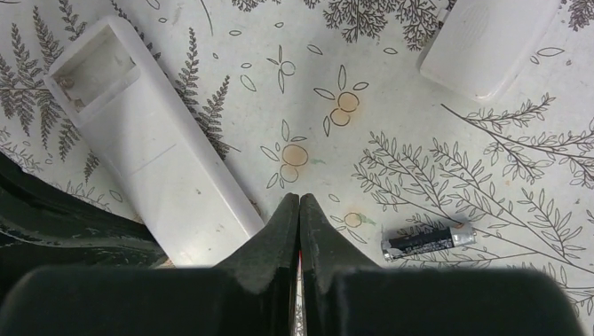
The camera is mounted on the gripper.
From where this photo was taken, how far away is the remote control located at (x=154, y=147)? Approx. 18.3 centimeters.
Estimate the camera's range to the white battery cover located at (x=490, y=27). Approx. 14.6 centimeters.
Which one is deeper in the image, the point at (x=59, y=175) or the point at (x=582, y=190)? The point at (x=59, y=175).
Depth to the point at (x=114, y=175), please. Approx. 19.5 centimeters.
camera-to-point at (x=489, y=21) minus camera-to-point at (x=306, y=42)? Approx. -2.4 centimeters.
